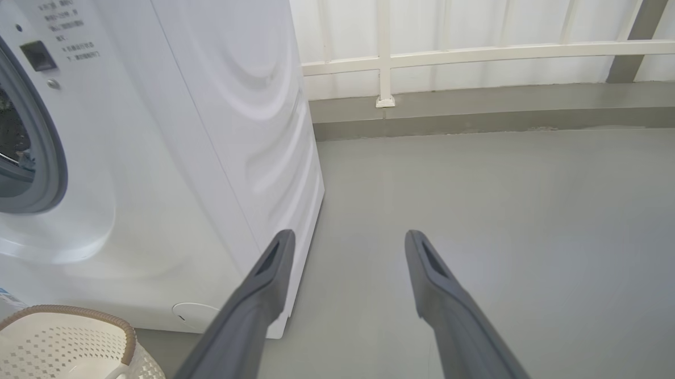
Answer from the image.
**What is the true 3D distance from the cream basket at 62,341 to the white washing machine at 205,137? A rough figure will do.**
~48cm.

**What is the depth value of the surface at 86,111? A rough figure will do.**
~22cm.

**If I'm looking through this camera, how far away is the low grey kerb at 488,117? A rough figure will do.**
~88cm.

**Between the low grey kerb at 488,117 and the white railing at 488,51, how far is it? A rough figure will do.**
~21cm.

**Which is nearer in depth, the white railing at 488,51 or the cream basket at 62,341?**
The cream basket.

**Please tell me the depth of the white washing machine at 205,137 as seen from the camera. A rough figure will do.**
~27cm.

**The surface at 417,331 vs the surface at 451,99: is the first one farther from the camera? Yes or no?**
No.

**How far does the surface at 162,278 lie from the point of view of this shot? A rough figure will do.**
~36cm.

